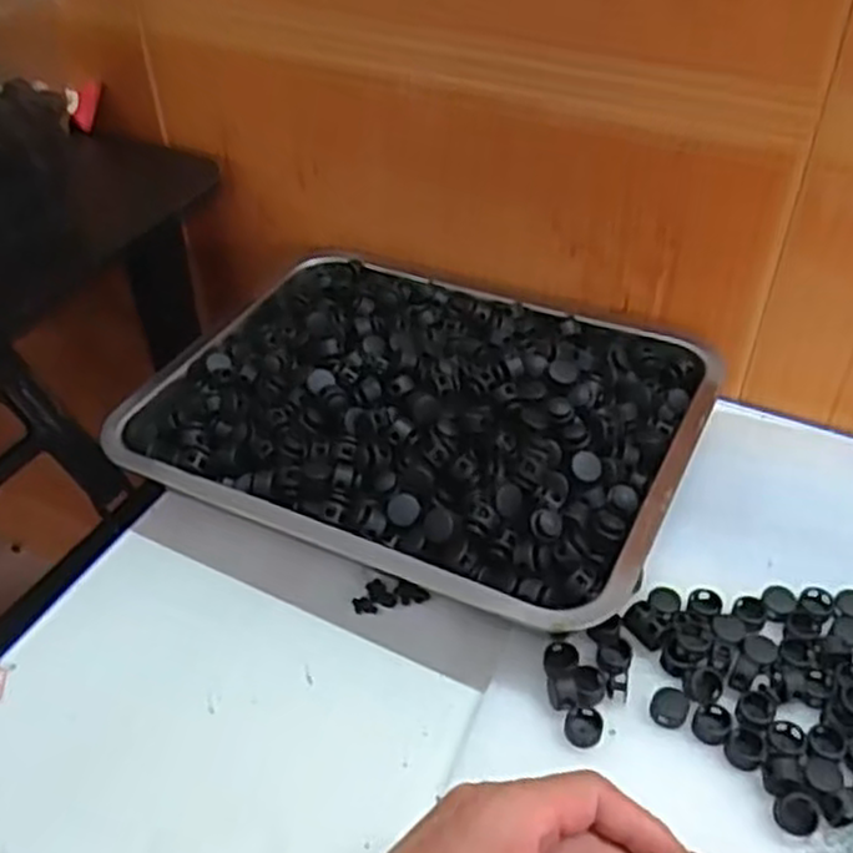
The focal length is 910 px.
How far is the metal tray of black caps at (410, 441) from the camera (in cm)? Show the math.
Edges: (131, 394), (642, 579)
Real size ≈ 32.3 cm
Size in pixels = sqrt((642 - 131)^2 + (579 - 394)^2) = 543 px
Distance = focal length * real size / size in pixels = 910 * 32.3 / 543 = 54.1 cm
